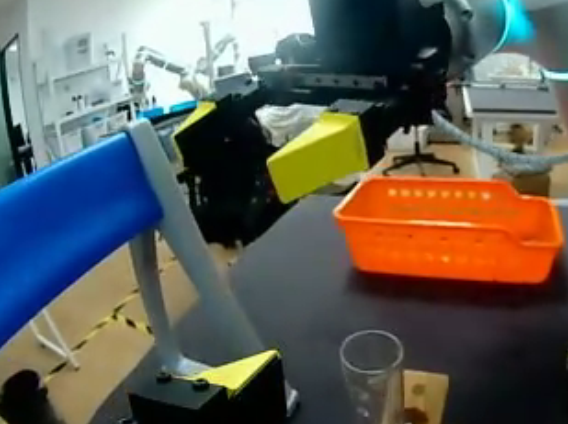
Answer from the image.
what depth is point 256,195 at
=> 57.4in.
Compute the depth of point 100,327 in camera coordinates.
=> 74.6in.
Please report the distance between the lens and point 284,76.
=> 9.8in.
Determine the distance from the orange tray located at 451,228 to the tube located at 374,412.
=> 13.8in.
